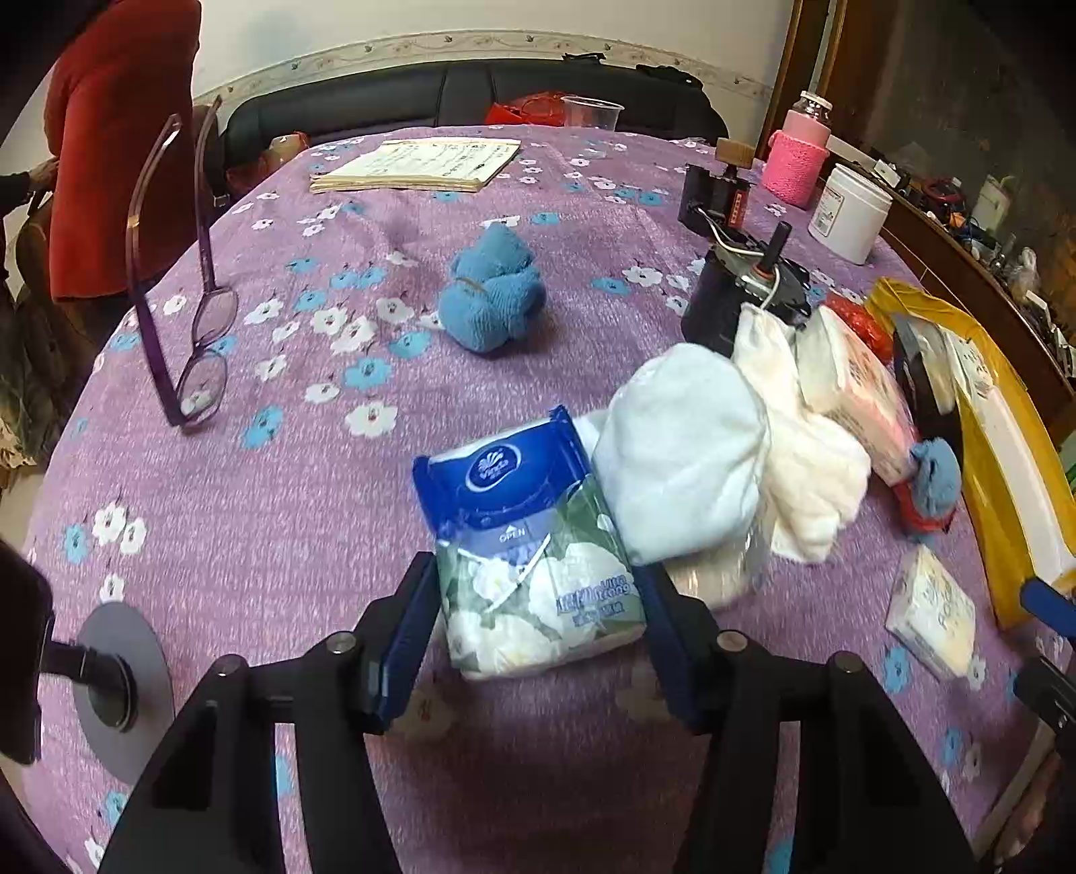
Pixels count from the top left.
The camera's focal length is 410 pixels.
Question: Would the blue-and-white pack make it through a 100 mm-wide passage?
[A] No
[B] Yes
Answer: [B]

